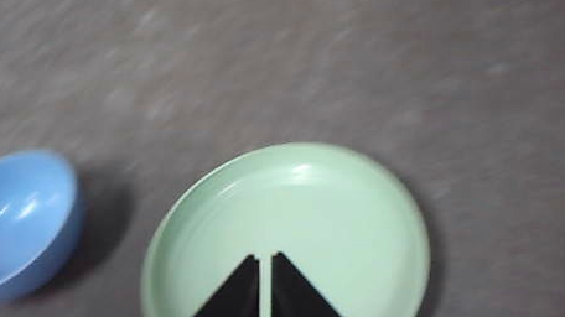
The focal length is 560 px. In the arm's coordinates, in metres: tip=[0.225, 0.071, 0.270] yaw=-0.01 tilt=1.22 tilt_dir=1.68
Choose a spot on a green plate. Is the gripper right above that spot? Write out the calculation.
Green plate: pixel (320, 204)
Going straight down, the gripper lands: below the picture
Offset right in the picture ≈ -0.023 m
Offset up in the picture ≈ 0.213 m
Picture right, in the arm's axes = (cos(yaw), sin(yaw)) = (cos(-0.01), sin(-0.01)) = (1.000, -0.010)
Picture up, in the arm's axes = (-sin(yaw), cos(yaw)) = (0.010, 1.000)
Move = offset right · picture right + offset up · picture up = -0.023 · (1.000, -0.010) + 0.213 · (0.010, 1.000) = (-0.021, 0.213) m
Target = tip + move = (0.225, 0.071) + (-0.021, 0.213) = (0.204, 0.284) m
Length of the move = √((-0.021)² + 0.213²) = 0.214 m
Lined up (within 0.02 m)? 0.214 ≥ 0.02, so no
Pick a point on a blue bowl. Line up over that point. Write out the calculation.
Blue bowl: pixel (0, 233)
Going straight down, the gripper lands: below the picture
Offset right in the picture ≈ -0.304 m
Offset up in the picture ≈ 0.235 m
Picture right, in the arm's axes = (cos(yaw), sin(yaw)) = (cos(-0.01), sin(-0.01)) = (1.000, -0.010)
Picture up, in the arm's axes = (-sin(yaw), cos(yaw)) = (0.010, 1.000)
Move = offset right · picture right + offset up · picture up = -0.304 · (1.000, -0.010) + 0.235 · (0.010, 1.000) = (-0.302, 0.238) m
Target = tip + move = (0.225, 0.071) + (-0.302, 0.238) = (-0.077, 0.309) m
Length of the move = √((-0.302)² + 0.238²) = 0.385 m
Lined up to begin with (within 0.02 m)? 0.385 ≥ 0.02, so no
